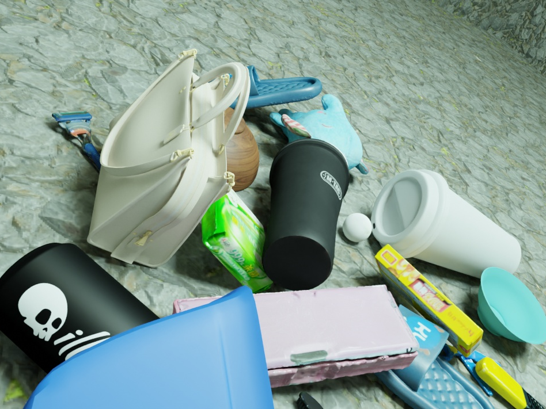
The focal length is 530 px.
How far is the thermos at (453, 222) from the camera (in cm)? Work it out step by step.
Edge pixels: (379, 193), (517, 268)
Physical span parallel to the image plane ≈ 23.2 cm
Apparent span = √((517 − 379)² + (268 − 193)²) = 157 px
Depth = focal length × physical span ÷ apparent span = 530 × 23.2 ÷ 157 = 78.3 cm
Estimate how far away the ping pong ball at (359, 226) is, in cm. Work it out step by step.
Edge pixels: (342, 227), (373, 227)
Physical span parallel to the image plane ≈ 4.3 cm
Apparent span = 373 − 342 = 31 px
Depth = focal length × physical span ÷ apparent span = 530 × 4.3 ÷ 31 = 73.5 cm
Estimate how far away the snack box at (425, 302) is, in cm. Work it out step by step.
Edge pixels: (379, 250), (476, 347)
Physical span parallel to the image plane ≈ 16.9 cm
Apparent span = √((476 − 379)² + (347 − 250)²) = 137 px
Depth = focal length × physical span ÷ apparent span = 530 × 16.9 ÷ 137 = 65.4 cm
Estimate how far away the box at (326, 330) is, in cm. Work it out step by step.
Edge pixels: (264, 351), (411, 329)
Physical span parallel to the image plane ≈ 14.2 cm
Apparent span = √((411 − 264)² + (351 − 329)²) = 149 px
Depth = focal length × physical span ÷ apparent span = 530 × 14.2 ÷ 149 = 50.5 cm
